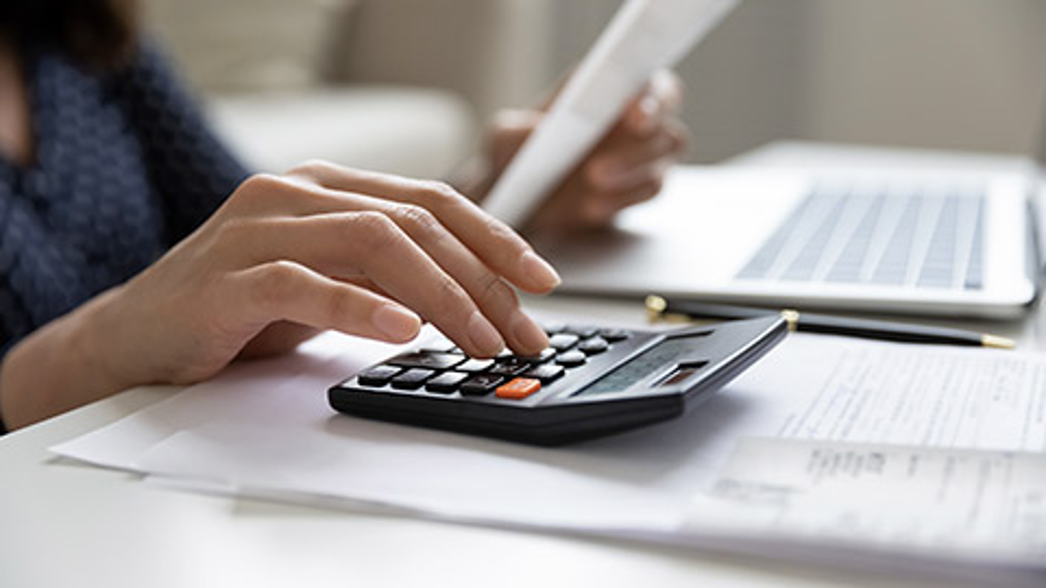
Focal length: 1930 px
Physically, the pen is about 0.139 m in length.
